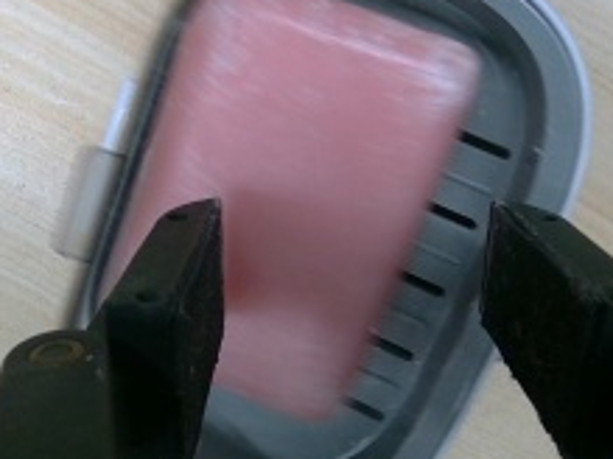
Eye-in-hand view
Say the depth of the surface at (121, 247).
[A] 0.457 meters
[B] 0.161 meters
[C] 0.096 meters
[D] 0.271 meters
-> B
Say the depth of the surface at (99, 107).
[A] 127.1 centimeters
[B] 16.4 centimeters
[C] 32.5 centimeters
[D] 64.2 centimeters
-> B
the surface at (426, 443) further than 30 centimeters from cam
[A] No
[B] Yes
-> A
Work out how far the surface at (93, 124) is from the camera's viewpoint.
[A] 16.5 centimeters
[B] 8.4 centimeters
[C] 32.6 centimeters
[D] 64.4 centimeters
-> A
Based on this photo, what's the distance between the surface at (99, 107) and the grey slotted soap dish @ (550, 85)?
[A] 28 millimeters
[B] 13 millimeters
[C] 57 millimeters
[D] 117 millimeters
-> D
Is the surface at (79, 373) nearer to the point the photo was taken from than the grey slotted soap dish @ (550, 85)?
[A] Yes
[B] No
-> A
